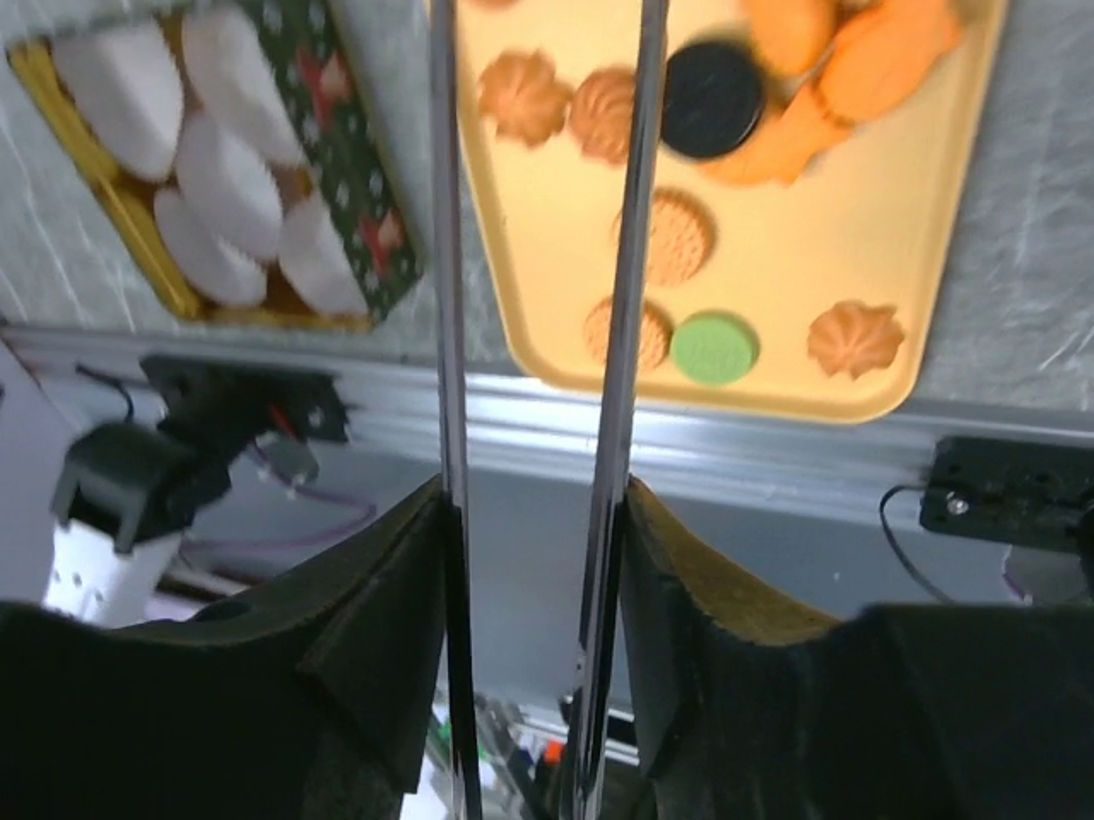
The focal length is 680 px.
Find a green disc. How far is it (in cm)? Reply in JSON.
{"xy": [715, 349], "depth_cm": 36.0}
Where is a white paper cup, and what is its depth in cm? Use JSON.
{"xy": [120, 72], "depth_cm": 37.8}
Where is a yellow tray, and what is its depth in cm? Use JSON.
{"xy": [860, 229], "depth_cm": 29.9}
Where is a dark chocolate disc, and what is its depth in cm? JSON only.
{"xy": [711, 110], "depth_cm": 26.8}
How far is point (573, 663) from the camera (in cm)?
67.0
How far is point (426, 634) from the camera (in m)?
0.12
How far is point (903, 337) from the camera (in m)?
0.32
